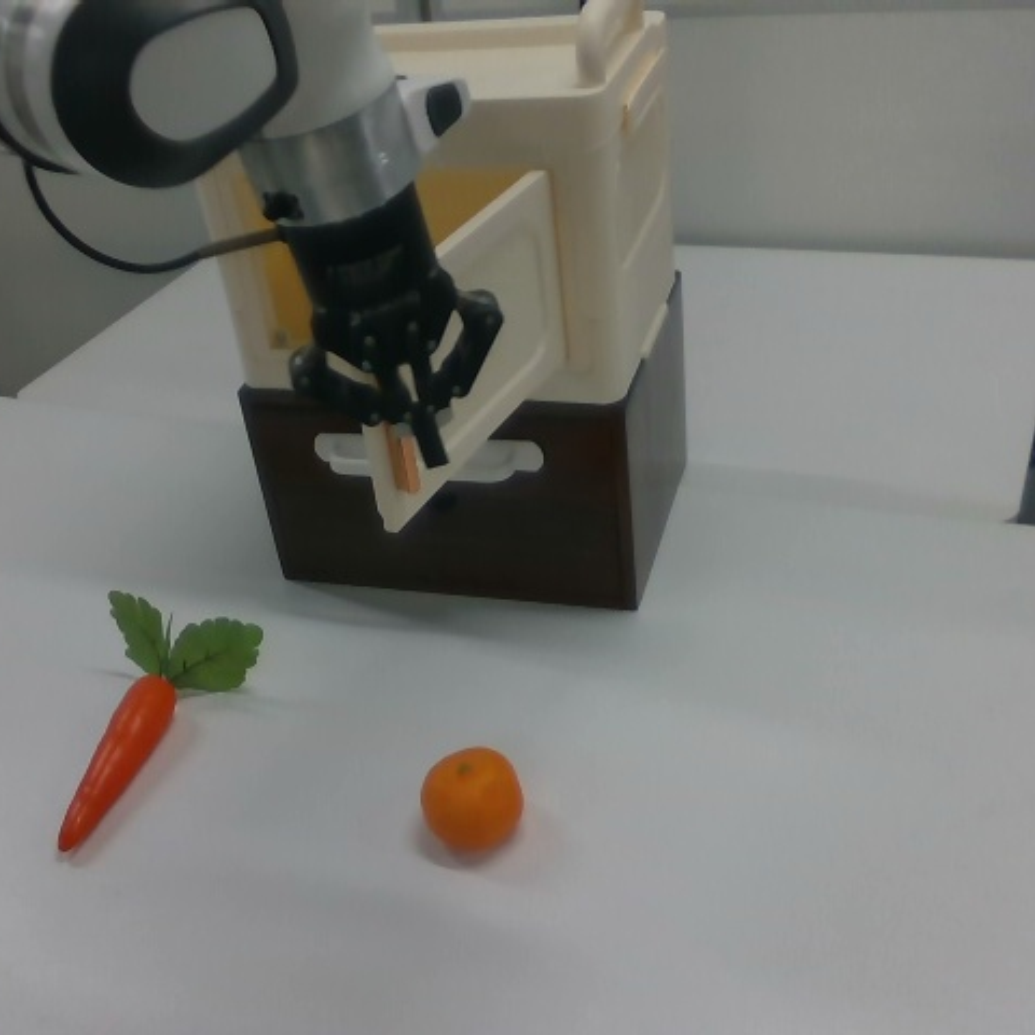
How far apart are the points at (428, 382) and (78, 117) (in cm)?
25.9
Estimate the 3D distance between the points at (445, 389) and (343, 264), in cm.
11.5
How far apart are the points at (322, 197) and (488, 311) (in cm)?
12.9
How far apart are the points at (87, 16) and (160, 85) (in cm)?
3.9
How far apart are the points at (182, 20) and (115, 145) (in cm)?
5.9
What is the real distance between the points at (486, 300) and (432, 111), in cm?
11.1
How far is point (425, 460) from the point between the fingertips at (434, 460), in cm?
1.5
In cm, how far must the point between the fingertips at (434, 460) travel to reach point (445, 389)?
5.4
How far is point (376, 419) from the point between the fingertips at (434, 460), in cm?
5.6
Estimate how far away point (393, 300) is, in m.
0.690
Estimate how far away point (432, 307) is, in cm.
72.4
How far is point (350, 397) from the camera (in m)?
0.747
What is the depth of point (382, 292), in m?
0.685
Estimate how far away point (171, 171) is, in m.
0.576
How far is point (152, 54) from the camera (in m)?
0.542
